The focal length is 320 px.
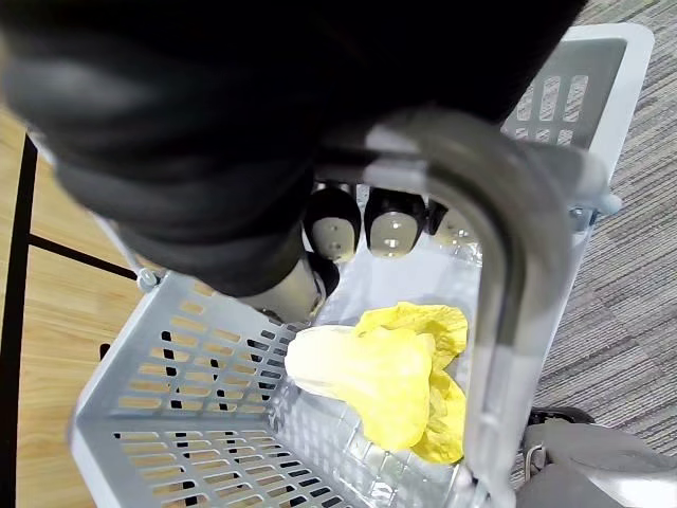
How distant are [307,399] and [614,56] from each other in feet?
1.106

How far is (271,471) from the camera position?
26.7 cm

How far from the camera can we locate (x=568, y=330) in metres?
0.508

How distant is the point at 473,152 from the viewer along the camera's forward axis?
53 mm

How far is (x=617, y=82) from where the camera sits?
152 millimetres

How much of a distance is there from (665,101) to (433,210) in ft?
2.633

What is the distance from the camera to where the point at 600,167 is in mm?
102

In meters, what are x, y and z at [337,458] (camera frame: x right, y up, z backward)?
(0.006, -0.179, -0.297)

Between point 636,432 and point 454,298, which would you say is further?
point 636,432

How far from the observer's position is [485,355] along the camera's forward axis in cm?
7.3

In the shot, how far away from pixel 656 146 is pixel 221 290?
790mm

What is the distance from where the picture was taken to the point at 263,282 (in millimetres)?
78

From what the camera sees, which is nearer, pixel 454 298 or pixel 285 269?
pixel 285 269

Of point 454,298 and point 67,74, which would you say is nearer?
point 67,74

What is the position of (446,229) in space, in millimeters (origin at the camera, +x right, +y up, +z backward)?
(35, 11, -98)

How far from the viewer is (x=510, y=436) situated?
8.7 centimetres
